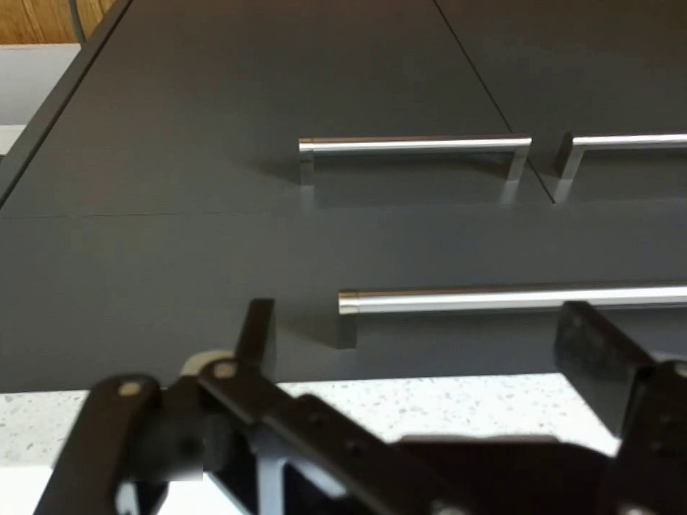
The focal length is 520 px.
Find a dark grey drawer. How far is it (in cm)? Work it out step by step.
Location: (223, 79)
Edge pixels: (65, 108), (490, 101)
Apparent span = √((490 - 65)² + (108 - 101)²) = 425 px
True span ≈ 40.7 cm
Depth = focal length · true span / apparent span = 520 · 40.7 / 425 = 49.8 cm
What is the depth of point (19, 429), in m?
0.227
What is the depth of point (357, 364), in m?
0.307
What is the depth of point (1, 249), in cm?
37.2
